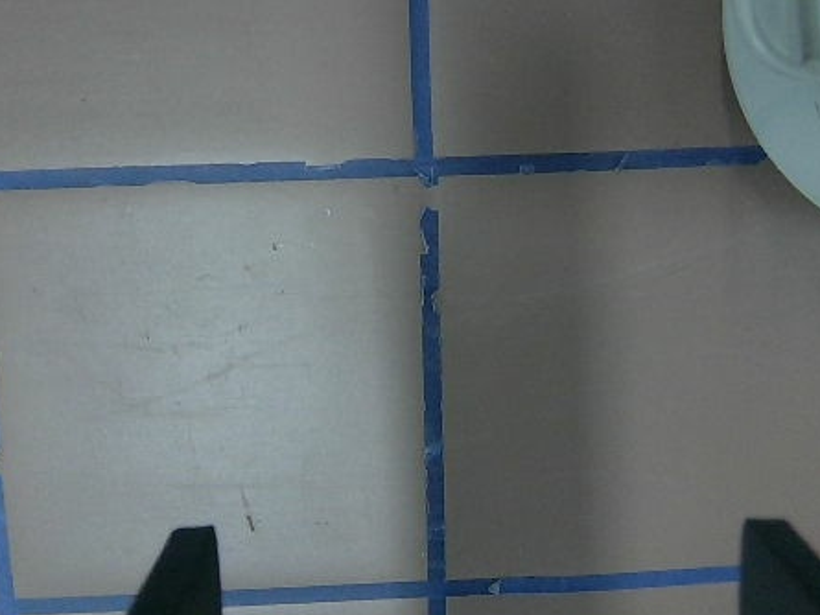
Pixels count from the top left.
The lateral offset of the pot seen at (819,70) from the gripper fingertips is 14.4 cm to the right.
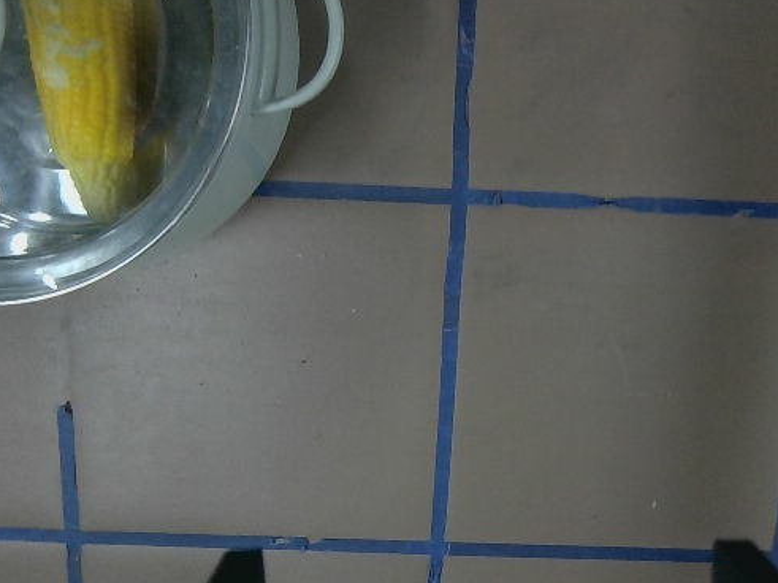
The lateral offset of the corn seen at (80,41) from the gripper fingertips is 17.3 cm to the left.
